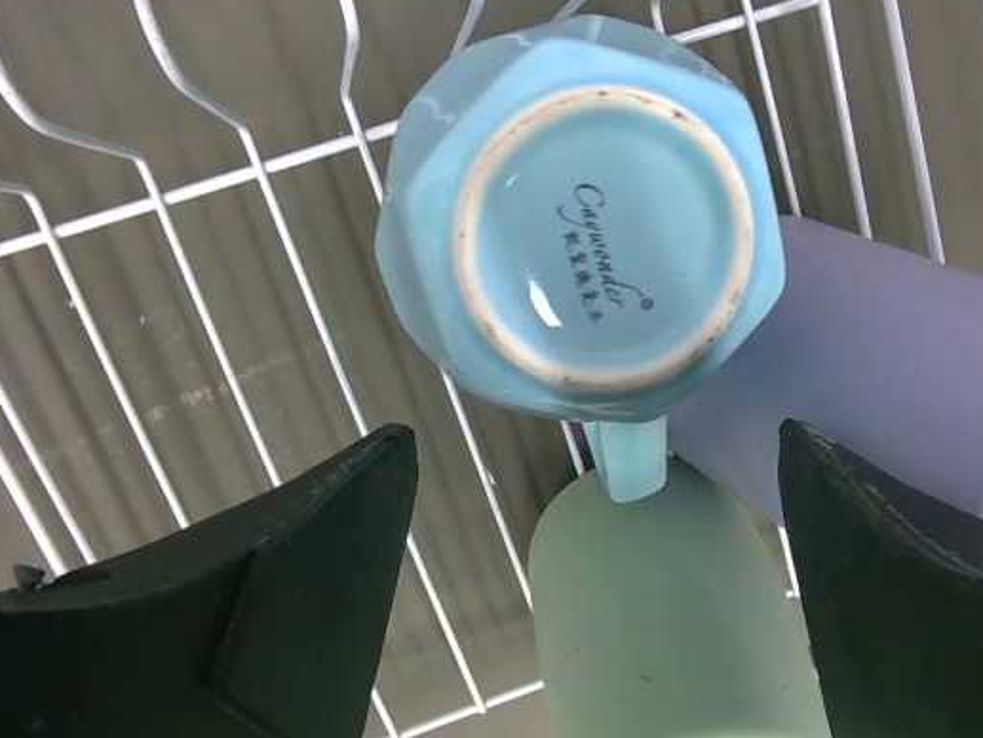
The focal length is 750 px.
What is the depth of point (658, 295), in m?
0.12
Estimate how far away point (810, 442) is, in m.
0.13
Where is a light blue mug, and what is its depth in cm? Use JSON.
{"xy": [582, 244], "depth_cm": 11.4}
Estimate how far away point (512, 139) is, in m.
0.11
